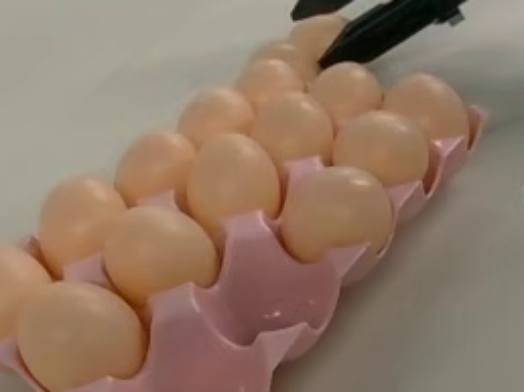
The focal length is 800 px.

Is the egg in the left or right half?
left
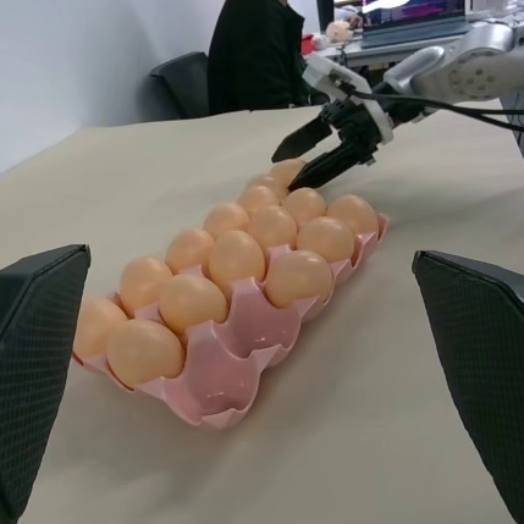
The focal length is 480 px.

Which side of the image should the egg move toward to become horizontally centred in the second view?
right
